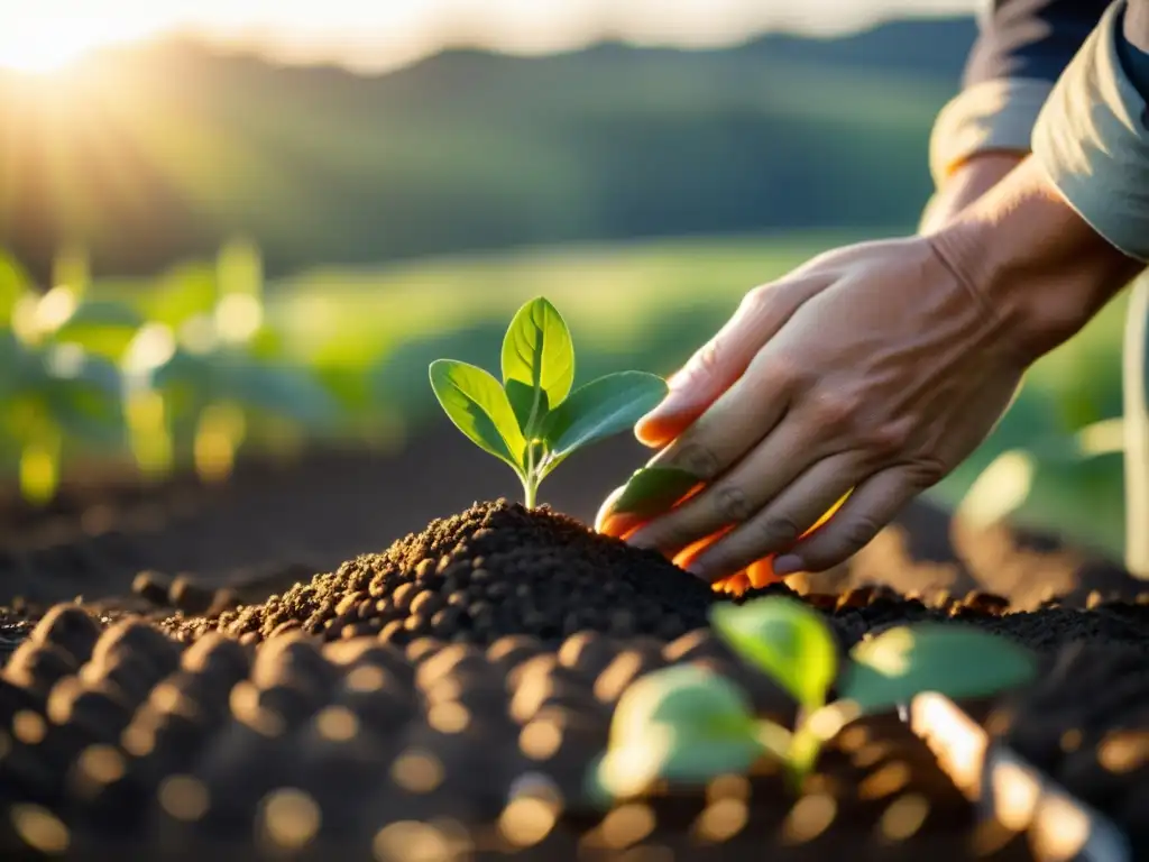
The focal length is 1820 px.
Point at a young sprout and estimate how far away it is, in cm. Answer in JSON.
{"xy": [801, 666], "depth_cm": 54.3}
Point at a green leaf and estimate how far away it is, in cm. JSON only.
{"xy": [935, 665], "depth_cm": 53.8}
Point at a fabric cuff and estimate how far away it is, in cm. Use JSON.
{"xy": [986, 122], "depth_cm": 90.2}
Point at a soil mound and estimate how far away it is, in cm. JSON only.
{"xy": [481, 587], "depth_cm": 67.8}
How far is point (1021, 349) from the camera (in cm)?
83.4
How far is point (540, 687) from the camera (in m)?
0.572
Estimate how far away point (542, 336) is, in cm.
73.4
